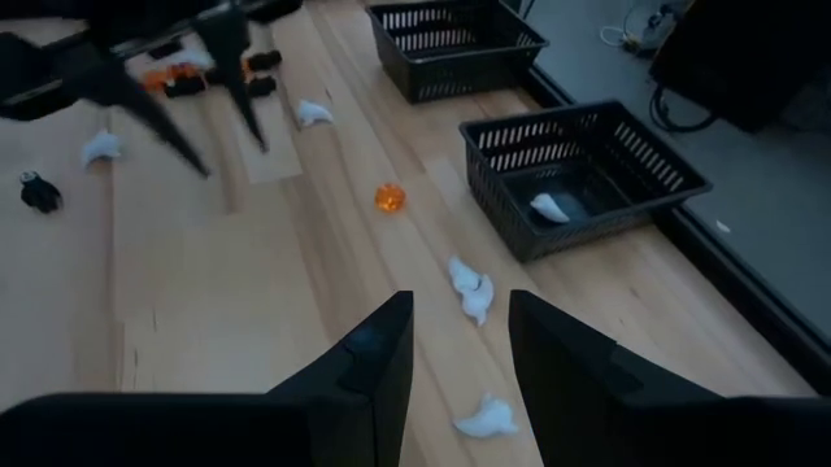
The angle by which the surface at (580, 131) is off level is 81 degrees.
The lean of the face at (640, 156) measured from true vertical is 20 degrees.
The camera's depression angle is 50 degrees.
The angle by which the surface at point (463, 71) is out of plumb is 7 degrees.
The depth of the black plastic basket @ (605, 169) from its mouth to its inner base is 4.9 cm.
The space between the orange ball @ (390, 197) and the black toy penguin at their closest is 21.9 cm.
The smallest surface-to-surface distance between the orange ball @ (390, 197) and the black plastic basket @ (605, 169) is 4.4 cm.
